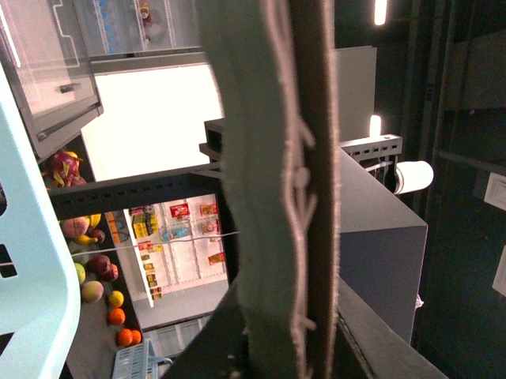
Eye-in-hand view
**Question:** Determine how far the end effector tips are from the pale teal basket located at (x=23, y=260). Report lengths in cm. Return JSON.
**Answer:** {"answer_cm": 19.0}

